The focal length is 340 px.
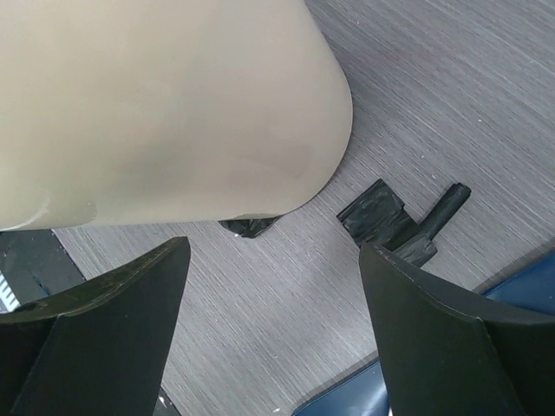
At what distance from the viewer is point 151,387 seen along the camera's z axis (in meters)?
0.109

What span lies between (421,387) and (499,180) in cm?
27.3

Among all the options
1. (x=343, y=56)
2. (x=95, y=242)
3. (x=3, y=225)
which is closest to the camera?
(x=3, y=225)

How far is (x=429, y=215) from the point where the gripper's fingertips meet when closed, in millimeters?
213

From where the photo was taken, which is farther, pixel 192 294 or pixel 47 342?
pixel 192 294

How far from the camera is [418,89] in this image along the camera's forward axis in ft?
1.061

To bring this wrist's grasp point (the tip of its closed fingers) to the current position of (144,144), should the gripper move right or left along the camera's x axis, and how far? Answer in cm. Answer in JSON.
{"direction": "left", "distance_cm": 5.1}

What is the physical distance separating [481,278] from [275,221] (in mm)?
199

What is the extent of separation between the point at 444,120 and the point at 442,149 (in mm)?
27

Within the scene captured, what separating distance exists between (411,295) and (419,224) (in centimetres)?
23.7

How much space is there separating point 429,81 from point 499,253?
0.170m

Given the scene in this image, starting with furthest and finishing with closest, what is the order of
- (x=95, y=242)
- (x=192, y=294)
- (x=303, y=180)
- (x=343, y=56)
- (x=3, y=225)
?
(x=95, y=242) → (x=192, y=294) → (x=343, y=56) → (x=303, y=180) → (x=3, y=225)

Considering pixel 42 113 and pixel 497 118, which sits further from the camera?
pixel 497 118

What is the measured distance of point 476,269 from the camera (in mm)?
300

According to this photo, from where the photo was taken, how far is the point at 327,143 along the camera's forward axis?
279 millimetres

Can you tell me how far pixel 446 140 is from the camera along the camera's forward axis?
31.4cm

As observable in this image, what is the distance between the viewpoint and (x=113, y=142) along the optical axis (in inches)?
4.94

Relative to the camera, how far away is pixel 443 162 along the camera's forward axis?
0.313 meters

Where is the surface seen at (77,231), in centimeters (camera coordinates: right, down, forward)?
(-26.0, 3.1, 43.5)

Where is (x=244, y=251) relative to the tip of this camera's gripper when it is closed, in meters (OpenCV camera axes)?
(-0.034, 0.030, 0.217)

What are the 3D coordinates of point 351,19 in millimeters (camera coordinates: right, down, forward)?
(75, -193, 346)

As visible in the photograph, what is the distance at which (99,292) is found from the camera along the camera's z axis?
86 millimetres

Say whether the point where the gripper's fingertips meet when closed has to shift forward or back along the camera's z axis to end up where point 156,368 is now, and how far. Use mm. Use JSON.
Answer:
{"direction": "back", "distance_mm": 35}

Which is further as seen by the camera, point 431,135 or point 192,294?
point 192,294

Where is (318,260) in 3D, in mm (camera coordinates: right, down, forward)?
(40, 53, 342)

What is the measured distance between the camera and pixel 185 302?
0.384 m

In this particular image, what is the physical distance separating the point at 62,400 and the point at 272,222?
29.0 centimetres
